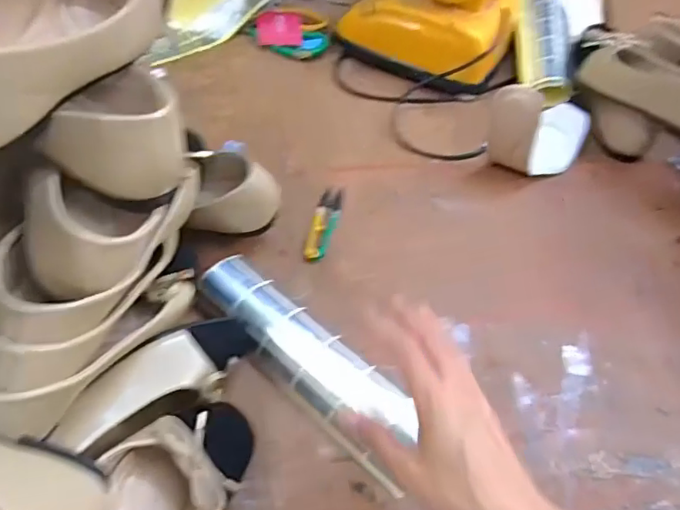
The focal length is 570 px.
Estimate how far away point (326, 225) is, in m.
0.585
